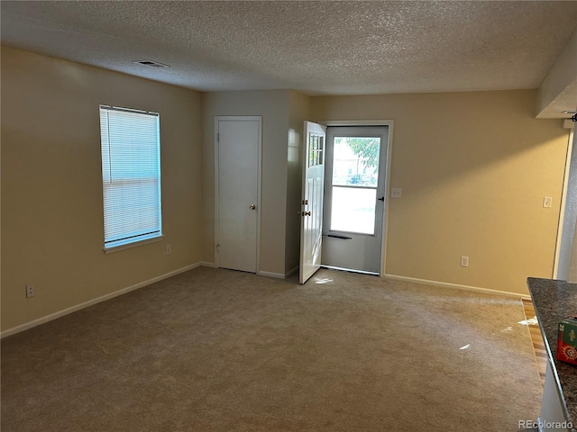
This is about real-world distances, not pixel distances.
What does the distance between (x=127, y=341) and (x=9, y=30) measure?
242cm

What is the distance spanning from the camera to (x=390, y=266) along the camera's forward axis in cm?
522

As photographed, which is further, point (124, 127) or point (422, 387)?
point (124, 127)

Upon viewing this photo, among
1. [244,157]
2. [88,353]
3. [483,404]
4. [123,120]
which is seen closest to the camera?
[483,404]

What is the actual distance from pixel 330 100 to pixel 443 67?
2.06 meters

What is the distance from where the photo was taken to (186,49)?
2986 millimetres

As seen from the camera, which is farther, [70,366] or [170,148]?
[170,148]

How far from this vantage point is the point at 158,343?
10.9 ft

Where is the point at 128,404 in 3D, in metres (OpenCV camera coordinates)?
(-1.00, 1.18, 2.52)

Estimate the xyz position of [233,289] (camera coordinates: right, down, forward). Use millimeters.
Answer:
(-631, 851, 4691)

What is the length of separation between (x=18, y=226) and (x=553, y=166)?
17.1 ft

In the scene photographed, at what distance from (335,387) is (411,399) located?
0.50m

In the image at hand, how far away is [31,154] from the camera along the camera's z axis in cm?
338

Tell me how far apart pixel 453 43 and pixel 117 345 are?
11.0 feet

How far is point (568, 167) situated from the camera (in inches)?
168

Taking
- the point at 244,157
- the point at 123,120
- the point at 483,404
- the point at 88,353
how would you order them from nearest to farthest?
the point at 483,404 < the point at 88,353 < the point at 123,120 < the point at 244,157

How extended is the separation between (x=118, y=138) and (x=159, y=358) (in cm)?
233

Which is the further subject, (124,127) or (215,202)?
(215,202)

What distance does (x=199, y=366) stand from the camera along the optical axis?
118 inches

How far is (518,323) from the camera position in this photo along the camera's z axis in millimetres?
3926

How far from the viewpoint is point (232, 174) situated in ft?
17.4

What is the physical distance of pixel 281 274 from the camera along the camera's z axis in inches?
204

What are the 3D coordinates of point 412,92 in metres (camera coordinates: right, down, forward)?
(1.45, -1.45, 4.75)
